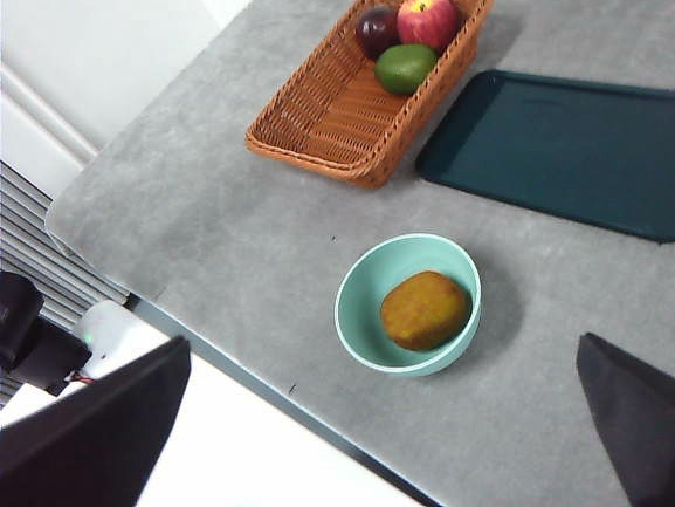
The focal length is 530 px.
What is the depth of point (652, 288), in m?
0.403
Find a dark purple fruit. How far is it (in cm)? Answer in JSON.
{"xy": [376, 26], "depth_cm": 62.4}
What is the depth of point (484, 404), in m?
0.398
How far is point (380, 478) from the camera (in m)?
0.396
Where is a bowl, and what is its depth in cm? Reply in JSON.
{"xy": [399, 258], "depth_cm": 45.7}
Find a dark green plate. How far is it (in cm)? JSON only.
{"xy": [622, 158], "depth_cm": 47.4}
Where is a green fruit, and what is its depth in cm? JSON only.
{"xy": [404, 64], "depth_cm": 57.9}
